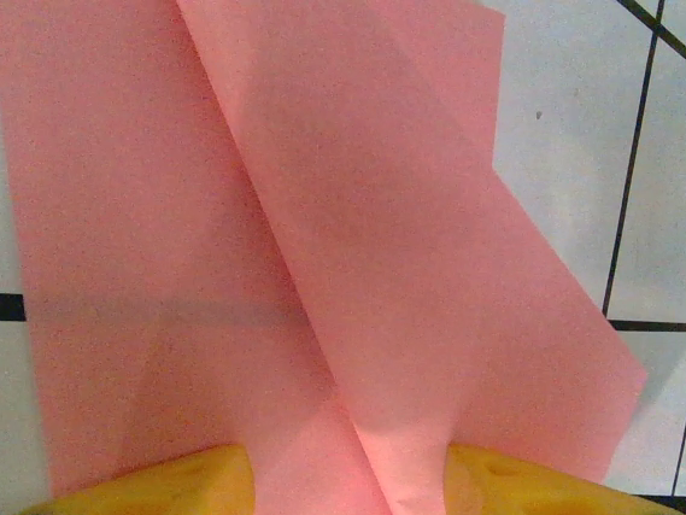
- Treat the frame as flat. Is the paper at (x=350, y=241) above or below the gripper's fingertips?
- In the frame, the paper at (x=350, y=241) is above the gripper's fingertips.
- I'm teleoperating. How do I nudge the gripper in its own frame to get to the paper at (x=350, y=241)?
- 1 millimetre to the right / 39 millimetres up / 21 millimetres forward.
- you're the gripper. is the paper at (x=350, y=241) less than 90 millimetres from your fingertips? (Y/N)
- Y.
